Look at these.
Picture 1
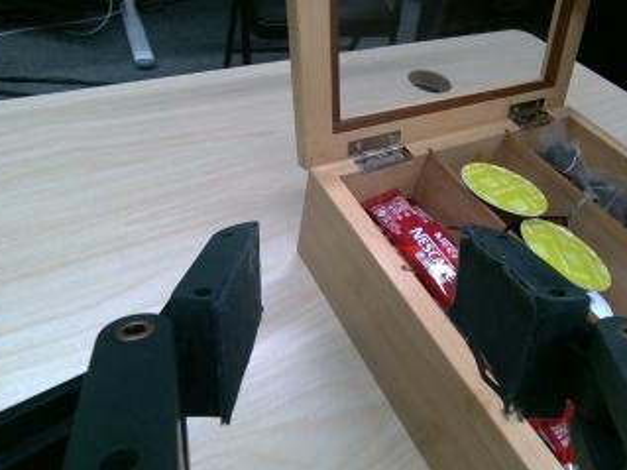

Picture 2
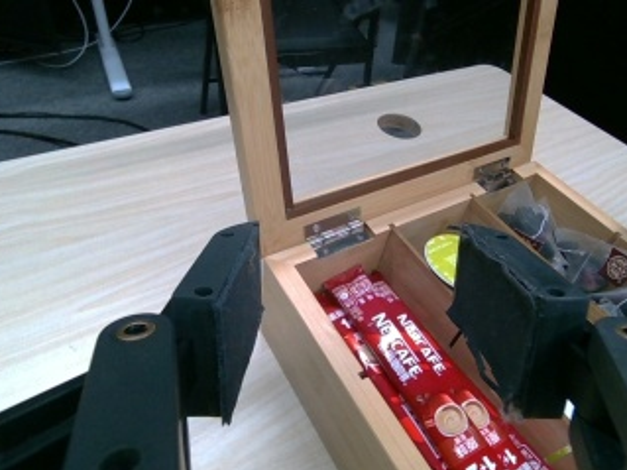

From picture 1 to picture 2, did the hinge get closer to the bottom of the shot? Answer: yes
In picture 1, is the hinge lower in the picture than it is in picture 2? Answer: no
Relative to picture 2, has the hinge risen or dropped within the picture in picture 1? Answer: risen
